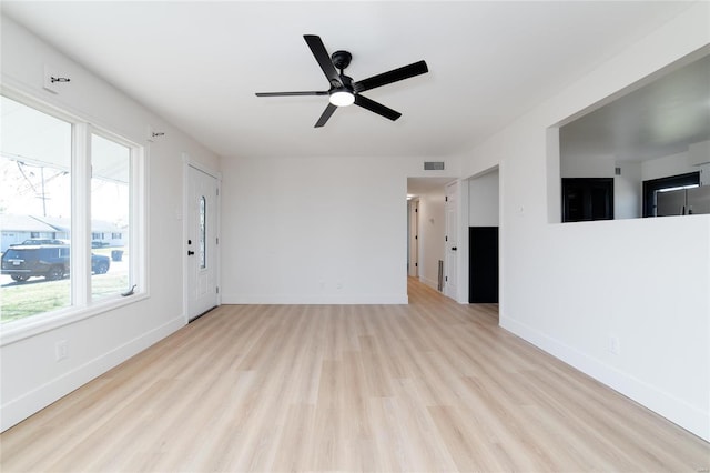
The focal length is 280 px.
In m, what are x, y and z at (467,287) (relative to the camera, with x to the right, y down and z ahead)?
(1.97, 0.88, 4.95)

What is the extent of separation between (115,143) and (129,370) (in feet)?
7.00

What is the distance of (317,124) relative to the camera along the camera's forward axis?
279 cm

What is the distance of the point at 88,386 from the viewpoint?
7.23 feet

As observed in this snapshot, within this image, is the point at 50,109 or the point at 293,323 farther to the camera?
the point at 293,323

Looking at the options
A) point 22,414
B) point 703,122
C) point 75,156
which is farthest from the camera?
point 703,122

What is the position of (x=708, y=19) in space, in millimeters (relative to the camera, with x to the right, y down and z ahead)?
(2032, -1247, 1626)

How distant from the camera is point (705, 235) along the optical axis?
1.64 metres

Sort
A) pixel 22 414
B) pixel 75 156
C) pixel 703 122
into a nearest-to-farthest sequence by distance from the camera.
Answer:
pixel 22 414
pixel 75 156
pixel 703 122

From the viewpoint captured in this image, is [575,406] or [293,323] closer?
[575,406]

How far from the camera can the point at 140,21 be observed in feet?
5.95

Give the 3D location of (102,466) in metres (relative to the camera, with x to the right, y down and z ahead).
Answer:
(-1.27, 1.16, 1.42)

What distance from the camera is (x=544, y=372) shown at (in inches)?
95.7

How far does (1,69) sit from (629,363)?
462 centimetres

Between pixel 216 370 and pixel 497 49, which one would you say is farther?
pixel 216 370

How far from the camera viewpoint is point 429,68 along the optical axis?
2320mm

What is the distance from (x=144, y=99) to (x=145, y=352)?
2558 millimetres

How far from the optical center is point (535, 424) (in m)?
1.75

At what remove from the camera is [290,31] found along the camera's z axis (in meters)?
1.89

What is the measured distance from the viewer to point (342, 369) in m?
2.49

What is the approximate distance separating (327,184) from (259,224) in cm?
140

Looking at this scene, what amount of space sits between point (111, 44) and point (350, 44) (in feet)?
5.62

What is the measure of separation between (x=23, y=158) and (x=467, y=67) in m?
3.33
